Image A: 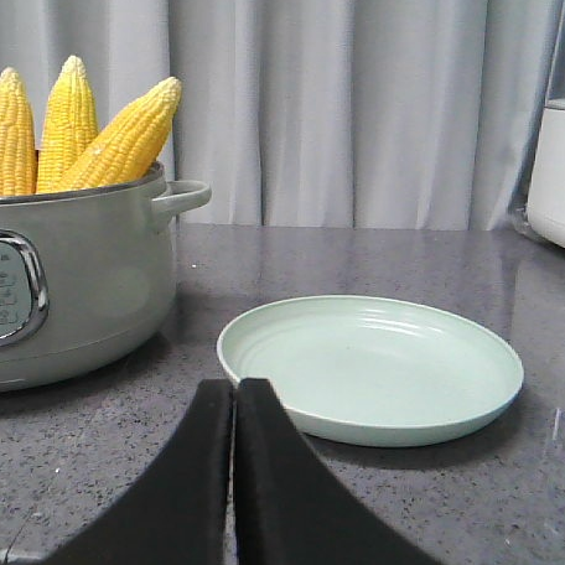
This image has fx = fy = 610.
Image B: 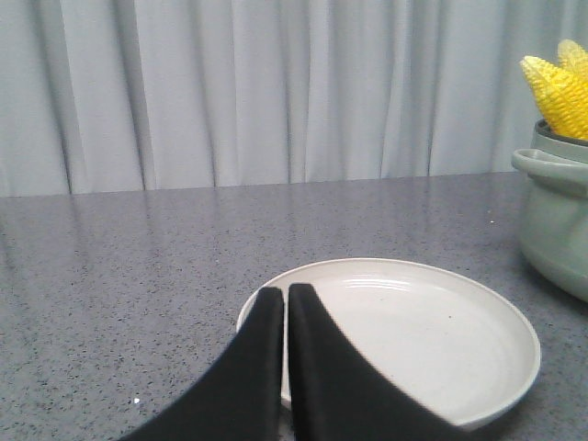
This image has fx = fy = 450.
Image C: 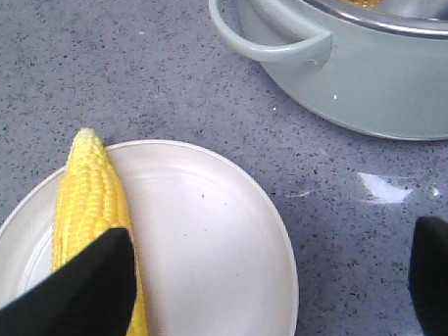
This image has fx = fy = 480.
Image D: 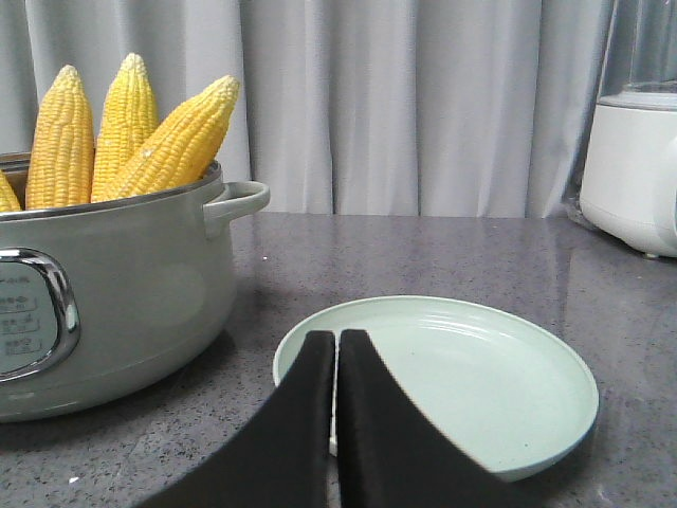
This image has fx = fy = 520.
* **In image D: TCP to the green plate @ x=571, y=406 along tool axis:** 15 cm
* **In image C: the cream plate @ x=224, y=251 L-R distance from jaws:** 3 cm left
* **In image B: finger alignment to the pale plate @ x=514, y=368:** 14 cm right, 12 cm down
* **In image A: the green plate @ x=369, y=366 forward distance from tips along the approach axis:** 28 cm
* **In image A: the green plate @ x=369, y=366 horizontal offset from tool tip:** 10 cm right
